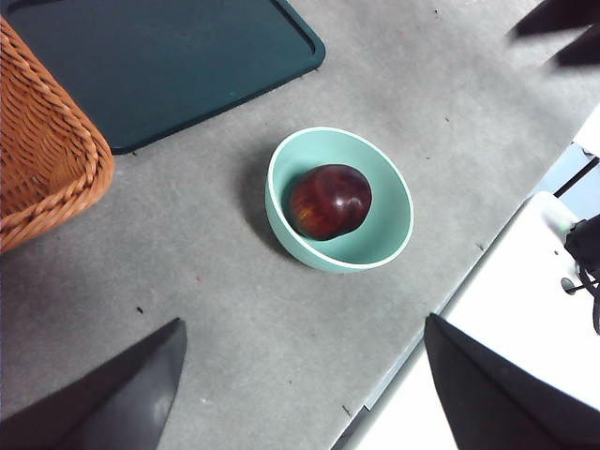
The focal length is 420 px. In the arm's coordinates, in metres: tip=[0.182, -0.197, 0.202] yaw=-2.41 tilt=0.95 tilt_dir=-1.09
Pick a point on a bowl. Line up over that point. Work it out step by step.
Bowl: pixel (380, 225)
Going straight down, the gripper lands at: (213, 416)
Gap right in the picture ≈ 0.117 m
Gap up in the picture ≈ 0.146 m
Picture right, in the arm's axes = (cos(yaw), sin(yaw)) = (cos(-2.41), sin(-2.41)) = (-0.744, -0.668)
Picture up, in the arm's axes = (-sin(yaw), cos(yaw)) = (0.668, -0.744)
Move = gap right × picture right + gap up × picture up = 0.117 × (-0.744, -0.668) + 0.146 × (0.668, -0.744) = (0.010, -0.187) m
Goal = tip + move = (0.182, -0.197) + (0.010, -0.187) = (0.192, -0.384) m
Distance to move = √(0.010² + (-0.187)²) = 0.187 m
Lined up before the move (within 0.02 m)? 0.187 ≥ 0.02, so no
